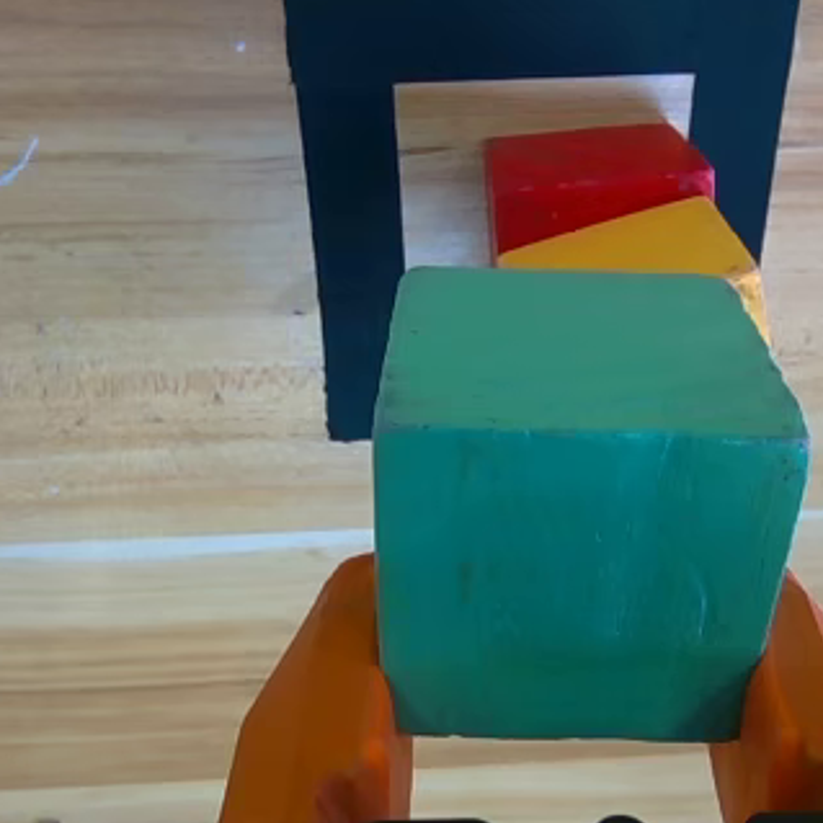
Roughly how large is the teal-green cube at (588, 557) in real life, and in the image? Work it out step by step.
True span ≈ 5.6 cm
Edges: (586, 735), (593, 274)
Span in the image = √((593 - 586)² + (735 - 274)²) = 461 px
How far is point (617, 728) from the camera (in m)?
0.117
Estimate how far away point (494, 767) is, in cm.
32.1
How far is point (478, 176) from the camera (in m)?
0.218
